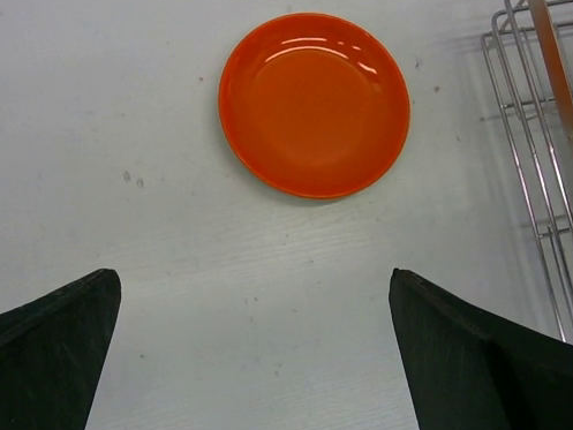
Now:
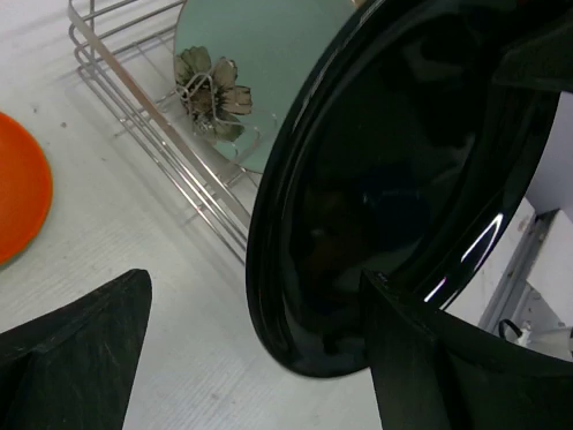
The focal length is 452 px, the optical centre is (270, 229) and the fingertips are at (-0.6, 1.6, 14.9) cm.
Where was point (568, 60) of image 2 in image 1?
out of view
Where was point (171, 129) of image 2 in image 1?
out of view
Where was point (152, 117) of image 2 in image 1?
[559, 111]
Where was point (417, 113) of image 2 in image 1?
out of view
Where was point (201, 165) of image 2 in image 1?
out of view
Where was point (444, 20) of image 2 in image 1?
out of view
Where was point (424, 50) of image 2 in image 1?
out of view
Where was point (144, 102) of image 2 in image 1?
[561, 91]
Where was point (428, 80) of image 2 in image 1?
out of view
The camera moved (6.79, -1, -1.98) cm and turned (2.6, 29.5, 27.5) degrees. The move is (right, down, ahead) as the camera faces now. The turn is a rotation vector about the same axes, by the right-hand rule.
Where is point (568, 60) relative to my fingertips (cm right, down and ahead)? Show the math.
Same point in image 1: out of view, so can't triangulate
Depth by eye ≈ 15.1 cm
Right of the camera ≈ 10.1 cm
Down from the camera ≈ -5.7 cm
Offset = (right, down, depth) - fingertips = (10.1, -5.7, 15.1) - (-0.6, 1.6, 14.9) = (10.7, -7.3, 0.2) cm
Between the fingers? no
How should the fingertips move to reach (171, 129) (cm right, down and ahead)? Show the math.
Same point in image 1: out of view, so can't triangulate
Depth by eye ≈ 34.3 cm
Right of the camera = (x - centre x) · depth / focal length = (171 - 270) · 34.3 / 452 = -7.5 cm
Down from the camera = (y - centre y) · depth / focal length = (129 - 229) · 34.3 / 452 = -7.6 cm
Offset = (right, down, depth) - fingertips = (-7.5, -7.6, 34.3) - (-0.6, 1.6, 14.9) = (-6.9, -9.2, 19.4) cm
Between the fingers? no
